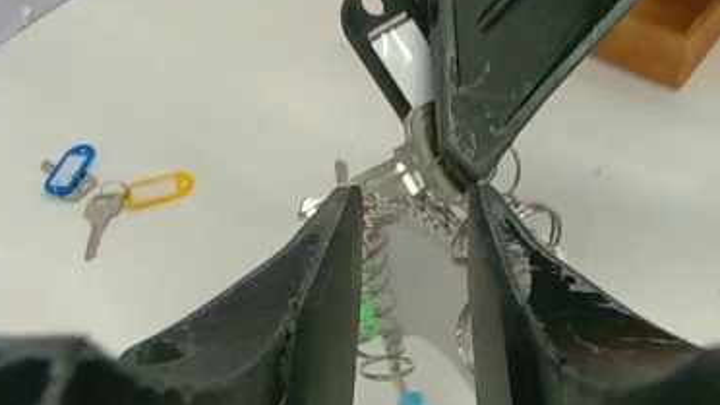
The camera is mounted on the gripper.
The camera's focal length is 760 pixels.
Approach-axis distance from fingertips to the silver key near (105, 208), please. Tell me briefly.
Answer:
Roughly 192 mm ahead of the tips.
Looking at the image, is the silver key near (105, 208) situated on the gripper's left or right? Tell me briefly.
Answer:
From what I can see, left.
